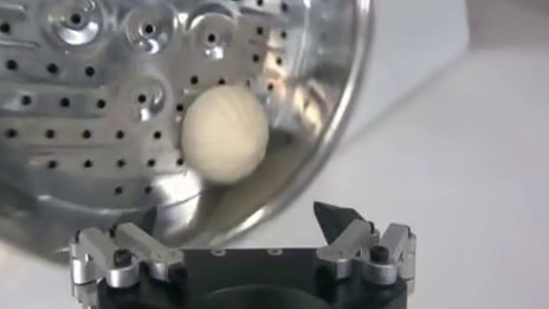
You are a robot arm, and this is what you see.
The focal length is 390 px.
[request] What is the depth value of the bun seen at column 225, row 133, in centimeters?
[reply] approx. 28.5 centimeters
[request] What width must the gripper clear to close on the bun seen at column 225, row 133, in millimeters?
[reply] approx. 68 millimeters
